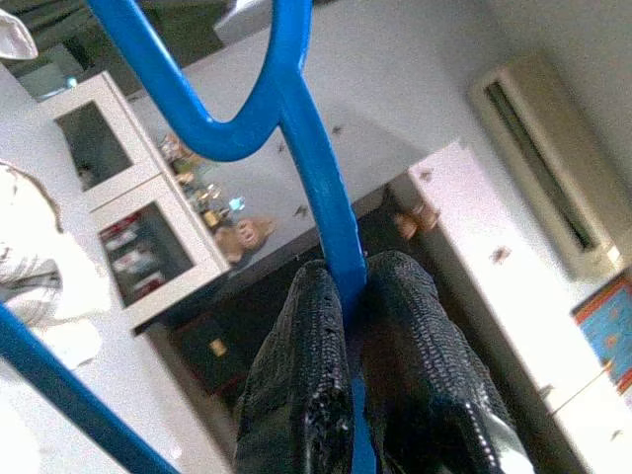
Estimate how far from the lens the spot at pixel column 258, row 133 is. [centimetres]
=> 7.8
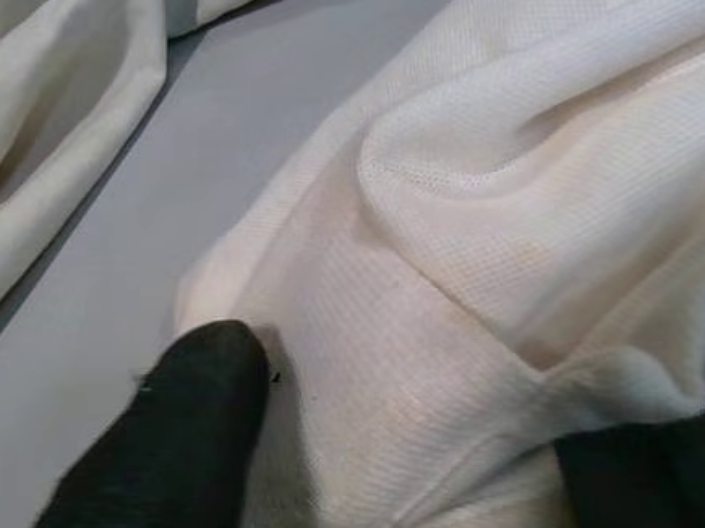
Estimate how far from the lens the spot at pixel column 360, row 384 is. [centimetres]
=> 8.4
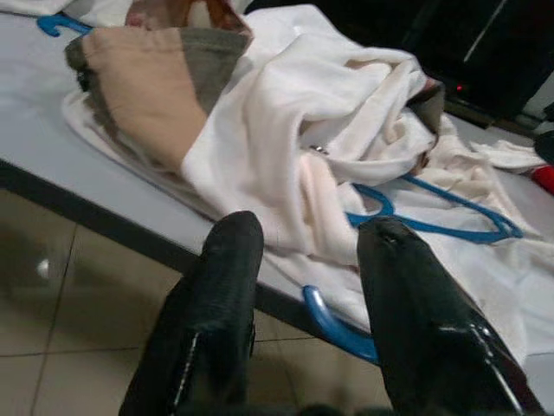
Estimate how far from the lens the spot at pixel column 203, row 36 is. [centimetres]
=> 19.7
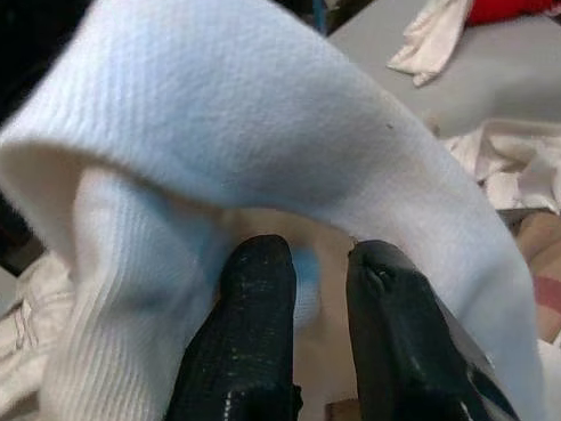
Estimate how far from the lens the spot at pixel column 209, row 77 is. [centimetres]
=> 7.1
